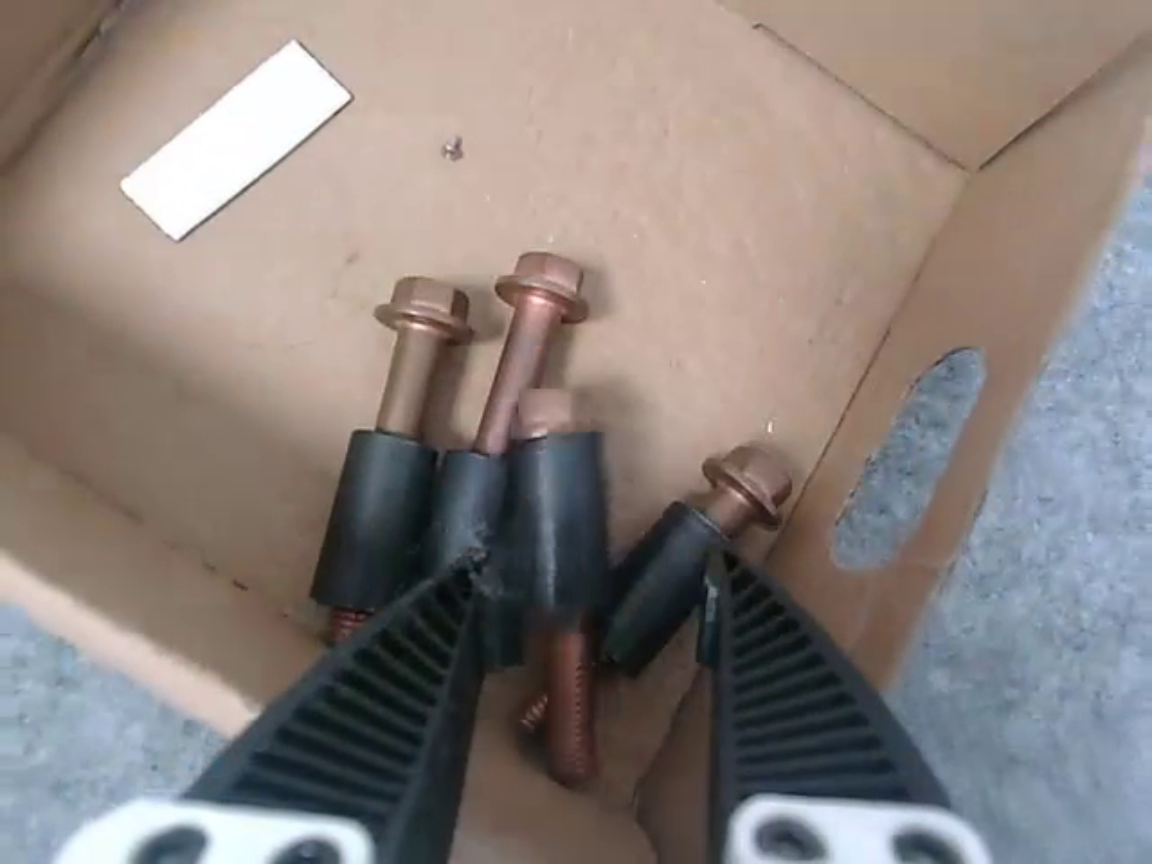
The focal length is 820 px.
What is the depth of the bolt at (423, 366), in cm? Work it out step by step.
True size ~ 3.0 cm
Opposite edges: (422, 277), (424, 421)
Apparent size = sqrt((424 - 422)**2 + (421 - 277)**2) = 144 px
Depth = focal length * true size / apparent size = 820 * 3.0 / 144 = 17.1 cm
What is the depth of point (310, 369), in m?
0.175
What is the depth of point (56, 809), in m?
0.154
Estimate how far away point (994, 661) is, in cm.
19.3
